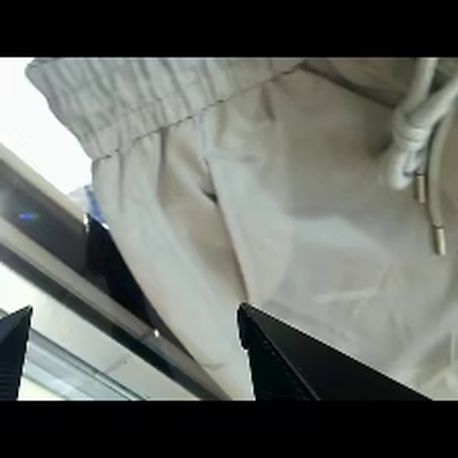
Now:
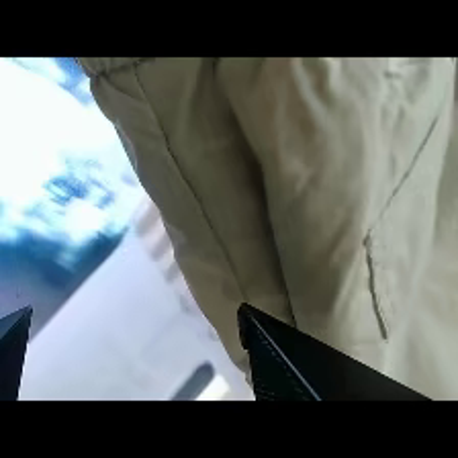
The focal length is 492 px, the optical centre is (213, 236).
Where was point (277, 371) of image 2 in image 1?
on the gripper
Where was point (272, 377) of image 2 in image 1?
on the gripper
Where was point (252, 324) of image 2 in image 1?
on the gripper
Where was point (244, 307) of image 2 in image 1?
on the gripper
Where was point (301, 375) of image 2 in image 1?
on the gripper
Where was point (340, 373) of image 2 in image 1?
on the gripper
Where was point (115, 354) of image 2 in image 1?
out of view
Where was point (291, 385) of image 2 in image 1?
on the gripper
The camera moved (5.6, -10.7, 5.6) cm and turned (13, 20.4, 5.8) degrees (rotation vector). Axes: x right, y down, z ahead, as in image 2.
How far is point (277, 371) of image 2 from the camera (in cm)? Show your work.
Same point in image 1: it moves with the camera, so can't triangulate
Estimated depth ≈ 13.4 cm
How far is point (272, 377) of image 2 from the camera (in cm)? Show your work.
Same point in image 1: it moves with the camera, so can't triangulate
Estimated depth ≈ 13.8 cm
